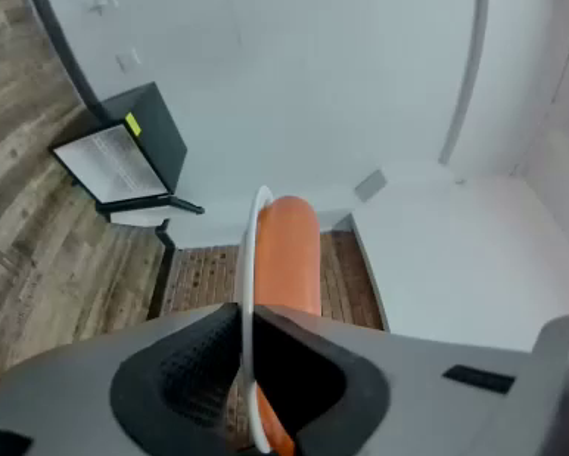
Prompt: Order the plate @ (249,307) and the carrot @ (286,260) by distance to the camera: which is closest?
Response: Looks like the plate.

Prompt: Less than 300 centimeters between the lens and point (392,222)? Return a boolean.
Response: true

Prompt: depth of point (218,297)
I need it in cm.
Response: Looks like 137 centimeters.

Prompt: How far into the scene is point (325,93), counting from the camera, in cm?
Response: Estimated at 98 centimeters.

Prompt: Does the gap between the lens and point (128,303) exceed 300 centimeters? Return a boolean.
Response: false

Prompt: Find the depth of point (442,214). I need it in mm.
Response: It's 1406 millimeters away.

